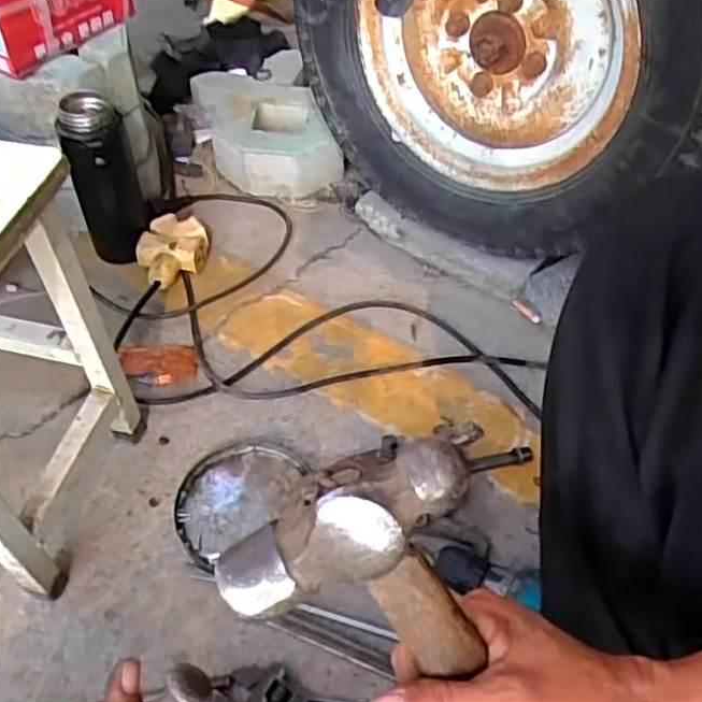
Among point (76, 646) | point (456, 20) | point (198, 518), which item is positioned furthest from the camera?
point (456, 20)

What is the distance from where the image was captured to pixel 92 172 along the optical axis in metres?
0.83

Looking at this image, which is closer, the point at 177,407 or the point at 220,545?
the point at 220,545

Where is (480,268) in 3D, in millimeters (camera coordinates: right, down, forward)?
(172, -110, 955)

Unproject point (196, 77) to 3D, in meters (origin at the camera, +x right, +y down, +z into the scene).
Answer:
(-0.236, -0.417, 1.095)

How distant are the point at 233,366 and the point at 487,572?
1.239ft

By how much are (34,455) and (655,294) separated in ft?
2.20

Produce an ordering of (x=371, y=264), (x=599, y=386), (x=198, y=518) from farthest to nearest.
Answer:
(x=371, y=264), (x=198, y=518), (x=599, y=386)

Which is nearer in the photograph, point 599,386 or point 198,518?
point 599,386

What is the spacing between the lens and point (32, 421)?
0.80m

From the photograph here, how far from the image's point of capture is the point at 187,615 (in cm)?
68.3

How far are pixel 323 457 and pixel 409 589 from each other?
49.1 centimetres

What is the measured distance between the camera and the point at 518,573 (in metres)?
0.66

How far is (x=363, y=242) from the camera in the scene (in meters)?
1.00

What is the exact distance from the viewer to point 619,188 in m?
0.80

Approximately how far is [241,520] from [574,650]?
470 millimetres

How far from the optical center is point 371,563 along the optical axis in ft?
0.94

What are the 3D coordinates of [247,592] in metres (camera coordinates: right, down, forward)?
(-0.042, 0.097, 0.289)

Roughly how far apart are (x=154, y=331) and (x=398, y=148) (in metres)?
0.39

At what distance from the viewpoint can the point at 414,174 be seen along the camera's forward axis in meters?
0.93

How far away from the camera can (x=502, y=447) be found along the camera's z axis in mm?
807

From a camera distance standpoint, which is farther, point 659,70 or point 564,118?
point 564,118

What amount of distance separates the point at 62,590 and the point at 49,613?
2.2 cm
